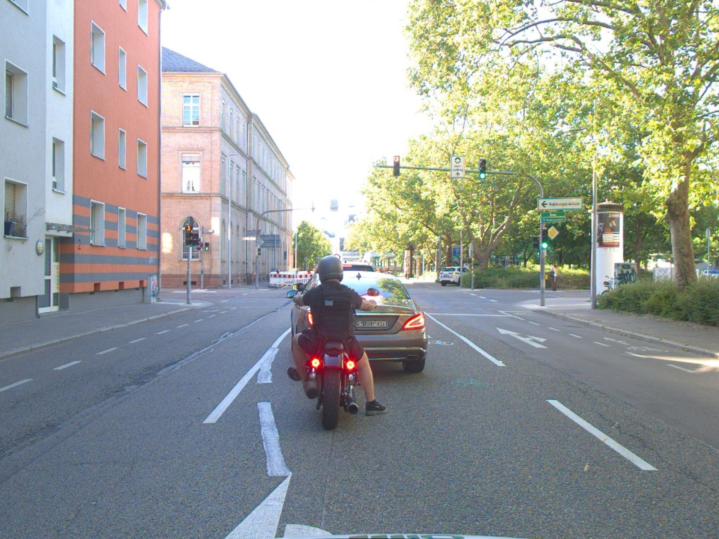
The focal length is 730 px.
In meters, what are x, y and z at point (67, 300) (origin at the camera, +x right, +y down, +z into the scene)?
(-8.79, 0.88, 21.94)

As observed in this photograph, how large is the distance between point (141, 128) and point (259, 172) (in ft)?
122

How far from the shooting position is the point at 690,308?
761 inches

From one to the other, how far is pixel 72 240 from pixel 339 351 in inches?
685

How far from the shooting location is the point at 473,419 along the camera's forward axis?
7.40 metres

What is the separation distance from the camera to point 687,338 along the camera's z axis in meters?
16.0

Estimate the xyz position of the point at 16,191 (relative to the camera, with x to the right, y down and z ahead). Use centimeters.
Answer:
(-881, -191, 1873)

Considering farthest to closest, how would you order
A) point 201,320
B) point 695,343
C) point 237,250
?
point 237,250, point 201,320, point 695,343

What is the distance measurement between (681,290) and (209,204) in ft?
111

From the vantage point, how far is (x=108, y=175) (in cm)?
2479

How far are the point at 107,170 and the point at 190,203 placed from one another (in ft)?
77.5

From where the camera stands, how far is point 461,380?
9.92 m

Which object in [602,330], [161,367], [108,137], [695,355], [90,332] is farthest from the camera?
[108,137]

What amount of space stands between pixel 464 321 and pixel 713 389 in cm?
1168

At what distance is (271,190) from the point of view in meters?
75.3

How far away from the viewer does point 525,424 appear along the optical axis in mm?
7194

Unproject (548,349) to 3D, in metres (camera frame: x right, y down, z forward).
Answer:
(3.71, 1.51, 14.23)

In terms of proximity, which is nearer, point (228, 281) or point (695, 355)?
point (695, 355)

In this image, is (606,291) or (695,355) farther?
(606,291)

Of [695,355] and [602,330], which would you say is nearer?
[695,355]

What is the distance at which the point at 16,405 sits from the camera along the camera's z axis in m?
8.46

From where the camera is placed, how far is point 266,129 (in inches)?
2605

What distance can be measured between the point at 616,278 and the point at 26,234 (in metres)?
20.1
